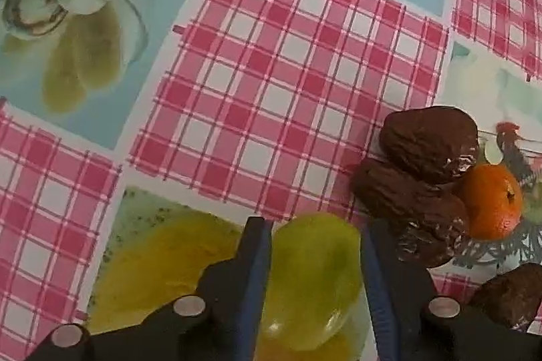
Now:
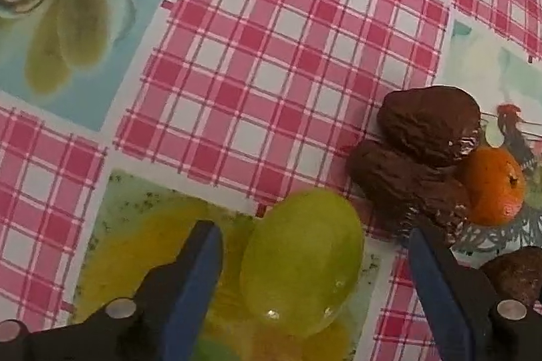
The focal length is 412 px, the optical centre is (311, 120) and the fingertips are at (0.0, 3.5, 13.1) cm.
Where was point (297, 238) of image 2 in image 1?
[300, 252]
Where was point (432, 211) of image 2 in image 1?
[431, 225]
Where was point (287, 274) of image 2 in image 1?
[290, 286]
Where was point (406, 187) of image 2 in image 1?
[406, 203]
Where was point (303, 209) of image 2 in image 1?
[306, 224]
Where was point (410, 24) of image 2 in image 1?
[410, 47]
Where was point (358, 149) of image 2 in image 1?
[361, 167]
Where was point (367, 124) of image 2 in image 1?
[369, 143]
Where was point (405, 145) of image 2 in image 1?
[405, 163]
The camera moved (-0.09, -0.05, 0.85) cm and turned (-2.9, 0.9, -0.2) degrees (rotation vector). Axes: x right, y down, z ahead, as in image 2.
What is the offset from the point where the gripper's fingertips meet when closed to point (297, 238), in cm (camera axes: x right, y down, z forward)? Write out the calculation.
In image 1: (300, 252)
Lens distortion: too large to triangulate
Estimated depth ≈ 12.2 cm
Right of the camera = (x - centre x) · depth / focal length = (297 - 311) · 12.2 / 412 = -0.4 cm
Down from the camera = (y - centre y) · depth / focal length = (238 - 120) · 12.2 / 412 = 3.5 cm
Offset = (right, down, depth) - fingertips = (-0.4, 3.5, 12.2) - (0.0, 3.5, 13.1) = (-0.4, 0.0, -0.9) cm
Is that point where the fingertips would close? yes
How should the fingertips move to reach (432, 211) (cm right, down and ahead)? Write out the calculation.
In image 1: (431, 225)
Lens distortion: too large to triangulate
Estimated depth ≈ 14.5 cm
Right of the camera ≈ 4.5 cm
Down from the camera ≈ 3.3 cm
Offset = (right, down, depth) - fingertips = (4.5, 3.3, 14.5) - (0.0, 3.5, 13.1) = (4.5, -0.2, 1.4) cm
Is that point where the fingertips would close? maybe
